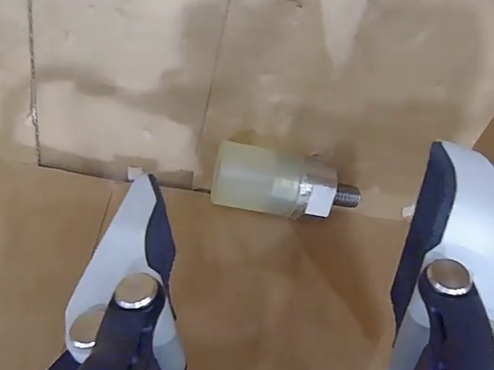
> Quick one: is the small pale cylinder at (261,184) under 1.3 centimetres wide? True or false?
False.
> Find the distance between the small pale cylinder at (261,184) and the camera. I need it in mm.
Roughly 172 millimetres.
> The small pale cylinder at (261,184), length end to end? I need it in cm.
Roughly 6.1 centimetres.
